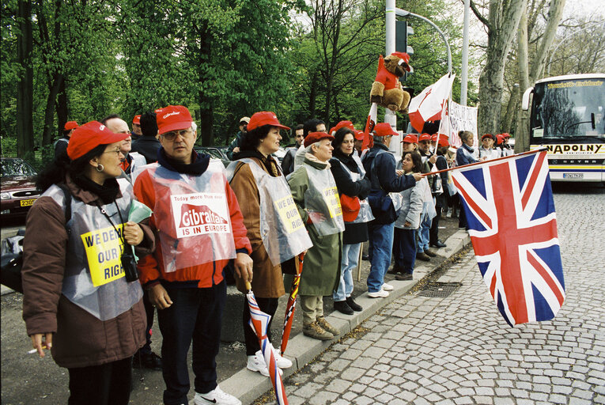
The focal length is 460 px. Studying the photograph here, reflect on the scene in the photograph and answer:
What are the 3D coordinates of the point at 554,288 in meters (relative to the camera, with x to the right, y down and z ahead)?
(2.23, 0.76, 4.09)

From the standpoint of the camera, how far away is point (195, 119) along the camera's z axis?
30516mm

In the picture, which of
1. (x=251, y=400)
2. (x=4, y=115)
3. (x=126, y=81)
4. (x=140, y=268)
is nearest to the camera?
(x=4, y=115)

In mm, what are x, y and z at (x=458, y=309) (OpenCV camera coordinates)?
(1693, 1165, 5043)

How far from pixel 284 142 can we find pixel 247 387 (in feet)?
64.1

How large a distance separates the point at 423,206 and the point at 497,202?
8.01ft

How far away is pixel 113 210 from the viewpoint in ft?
7.72

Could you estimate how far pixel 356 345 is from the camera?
4.23 metres

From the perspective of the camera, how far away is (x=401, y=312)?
507 centimetres

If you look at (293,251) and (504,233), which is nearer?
(293,251)

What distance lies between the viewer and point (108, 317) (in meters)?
2.21

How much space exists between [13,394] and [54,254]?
1693 mm

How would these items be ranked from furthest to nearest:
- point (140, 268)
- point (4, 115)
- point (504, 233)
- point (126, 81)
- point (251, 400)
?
1. point (126, 81)
2. point (504, 233)
3. point (251, 400)
4. point (140, 268)
5. point (4, 115)

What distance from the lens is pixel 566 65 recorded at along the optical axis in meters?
37.6

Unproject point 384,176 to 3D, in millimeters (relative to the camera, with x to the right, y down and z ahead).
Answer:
(899, -281, 5074)

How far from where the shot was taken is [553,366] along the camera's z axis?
3.59 m

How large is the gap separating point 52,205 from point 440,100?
18.3ft

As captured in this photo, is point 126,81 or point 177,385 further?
point 126,81

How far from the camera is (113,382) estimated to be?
94.7 inches

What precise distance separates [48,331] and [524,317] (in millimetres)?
3775

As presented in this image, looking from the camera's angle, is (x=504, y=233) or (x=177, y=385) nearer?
(x=177, y=385)

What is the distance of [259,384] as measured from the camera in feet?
10.9

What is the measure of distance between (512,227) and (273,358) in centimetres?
262
